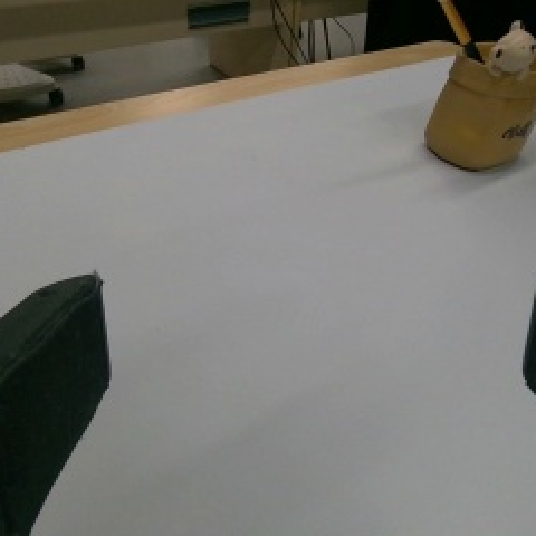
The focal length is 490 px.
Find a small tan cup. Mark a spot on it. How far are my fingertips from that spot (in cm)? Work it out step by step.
Where the fingertips would meet: pixel (308, 299), depth: about 11.4 cm
Small tan cup: pixel (481, 123), depth: about 35.8 cm
Ahead = object depth - fingertip depth = 35.8 - 11.4 = 24.4 cm
Right of the fingertips: about 14.9 cm
Down from the fingertips: about -11.4 cm
Straight-line distance = sqrt(ahead^2 + right^2 + down^2) = sqrt(24.4^2 + 14.9^2 + (-11.4)^2) = 30.8 cm
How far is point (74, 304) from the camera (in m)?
0.084
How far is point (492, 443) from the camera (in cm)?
21.1
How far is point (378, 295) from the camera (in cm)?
27.5
